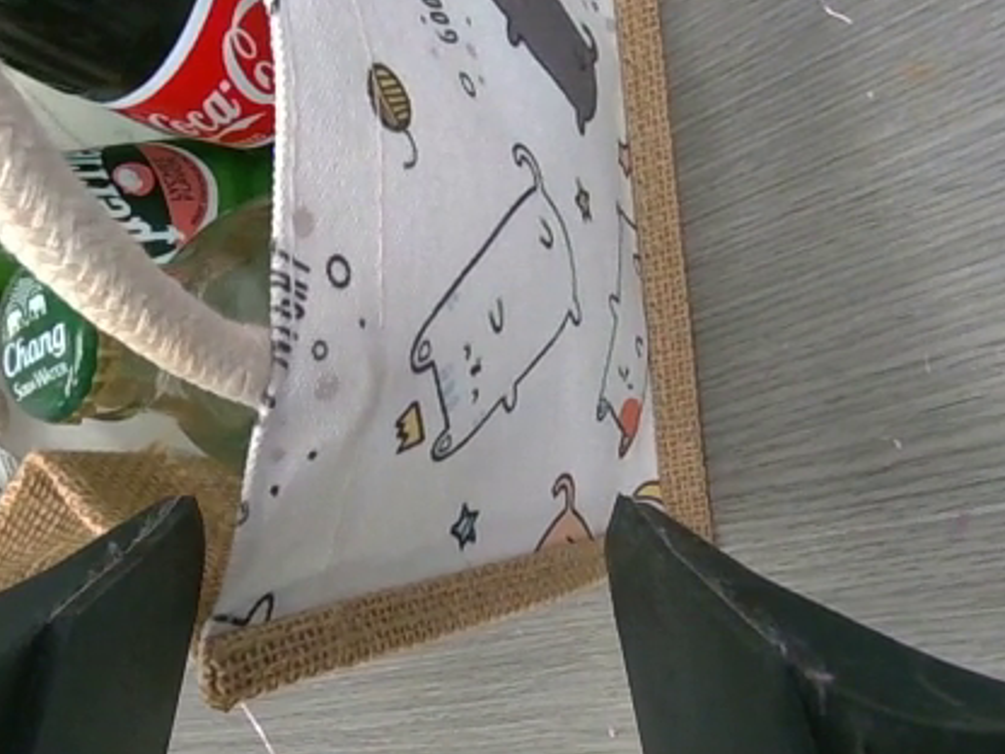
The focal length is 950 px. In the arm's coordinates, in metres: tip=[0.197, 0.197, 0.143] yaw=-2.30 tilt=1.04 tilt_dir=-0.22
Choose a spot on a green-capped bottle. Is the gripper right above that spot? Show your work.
Green-capped bottle: at (68, 373)
Going straight down, the gripper lands at: (734, 468)
Offset right in the picture ≈ -0.038 m
Offset up in the picture ≈ 0.023 m
Picture right, in the arm's axes = (cos(yaw), sin(yaw)) = (cos(-2.30), sin(-2.30)) = (-0.666, -0.746)
Picture up, in the arm's axes = (-sin(yaw), cos(yaw)) = (0.746, -0.666)
Move = offset right * picture right + offset up * picture up = -0.038 * (-0.666, -0.746) + 0.023 * (0.746, -0.666) = (0.042, 0.013) m
Target = tip + move = (0.197, 0.197) + (0.042, 0.013) = (0.239, 0.210) m
Length of the move = sqrt(0.042^2 + 0.013^2) = 0.044 m
Lined up (within 0.02 m)? 0.044 >= 0.02, so no
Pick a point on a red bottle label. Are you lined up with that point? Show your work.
Red bottle label: at (213, 85)
Going straight down, the gripper lands at: (734, 468)
Offset right in the picture ≈ -0.045 m
Offset up in the picture ≈ 0.077 m
Picture right, in the arm's axes = (cos(yaw), sin(yaw)) = (cos(-2.30), sin(-2.30)) = (-0.666, -0.746)
Picture up, in the arm's axes = (-sin(yaw), cos(yaw)) = (0.746, -0.666)
Move = offset right * picture right + offset up * picture up = -0.045 * (-0.666, -0.746) + 0.077 * (0.746, -0.666) = (0.087, -0.018) m
Target = tip + move = (0.197, 0.197) + (0.087, -0.018) = (0.284, 0.179) m
Length of the move = sqrt(0.087^2 + (-0.018)^2) = 0.089 m
Lined up (within 0.02 m)? 0.089 >= 0.02, so no
